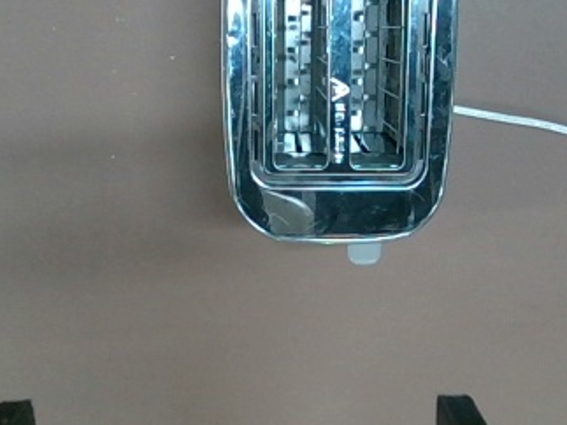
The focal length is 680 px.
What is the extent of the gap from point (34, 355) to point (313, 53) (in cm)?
43.1

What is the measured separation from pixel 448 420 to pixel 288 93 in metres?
0.36

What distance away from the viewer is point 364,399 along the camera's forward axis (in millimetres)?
711

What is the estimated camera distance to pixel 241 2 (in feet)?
1.43

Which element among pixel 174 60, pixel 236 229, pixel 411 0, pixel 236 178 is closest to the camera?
pixel 411 0

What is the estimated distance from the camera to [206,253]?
67.0 centimetres

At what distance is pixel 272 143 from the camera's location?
1.509 feet

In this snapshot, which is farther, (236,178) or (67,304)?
(67,304)

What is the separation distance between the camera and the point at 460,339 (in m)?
0.69

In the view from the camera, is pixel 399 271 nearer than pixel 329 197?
No

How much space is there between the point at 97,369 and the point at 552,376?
1.521 feet

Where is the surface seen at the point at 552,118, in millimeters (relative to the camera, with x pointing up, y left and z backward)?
(89, -254, -636)

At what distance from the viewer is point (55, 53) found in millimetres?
617

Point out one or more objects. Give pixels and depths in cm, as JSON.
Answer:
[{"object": "toaster", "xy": [341, 81], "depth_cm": 44.8}]

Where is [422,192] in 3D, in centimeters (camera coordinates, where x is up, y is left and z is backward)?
(1.4, -9.5, -46.8)

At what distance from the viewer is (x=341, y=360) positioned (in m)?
0.70

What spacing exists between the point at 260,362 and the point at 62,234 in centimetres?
23.5

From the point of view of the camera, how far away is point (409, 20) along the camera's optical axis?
44.0cm
